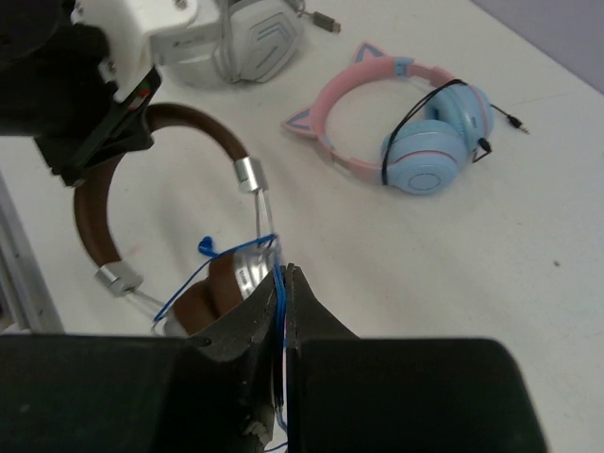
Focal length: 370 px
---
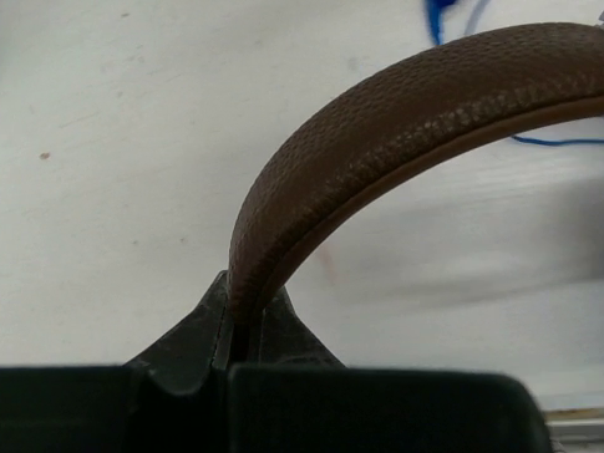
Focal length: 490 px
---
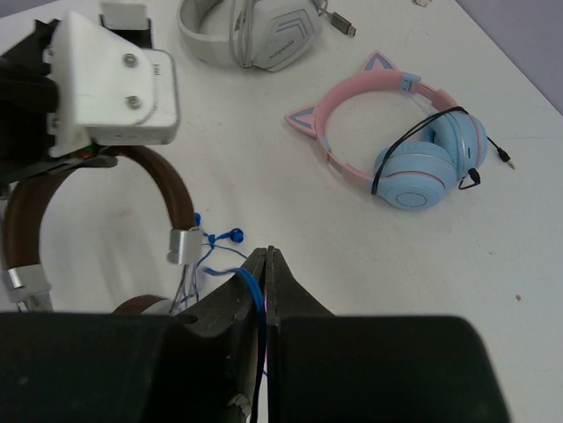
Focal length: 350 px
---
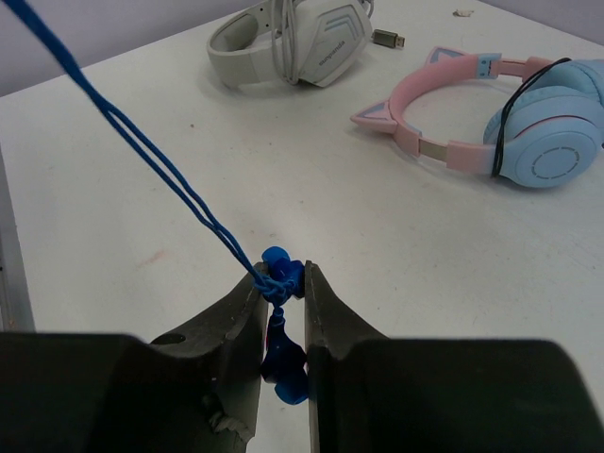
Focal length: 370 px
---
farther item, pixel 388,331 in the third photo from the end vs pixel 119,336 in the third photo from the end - pixel 119,336 in the third photo from the end
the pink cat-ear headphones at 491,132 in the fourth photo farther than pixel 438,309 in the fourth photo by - 1.8 inches
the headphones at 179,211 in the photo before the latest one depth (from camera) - 10.1 inches
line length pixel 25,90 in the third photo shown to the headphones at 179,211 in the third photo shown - 4.6 inches
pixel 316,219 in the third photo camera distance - 16.7 inches
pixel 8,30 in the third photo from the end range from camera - 10.9 inches
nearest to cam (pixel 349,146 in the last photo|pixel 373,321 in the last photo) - pixel 373,321 in the last photo
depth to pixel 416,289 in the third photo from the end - 10.9 inches
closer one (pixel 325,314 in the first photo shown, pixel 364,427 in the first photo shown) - pixel 364,427 in the first photo shown
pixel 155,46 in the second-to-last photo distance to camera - 20.6 inches
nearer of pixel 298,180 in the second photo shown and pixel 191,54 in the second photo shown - pixel 298,180 in the second photo shown
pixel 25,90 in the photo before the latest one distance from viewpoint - 6.8 inches
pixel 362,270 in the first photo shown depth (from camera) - 16.1 inches
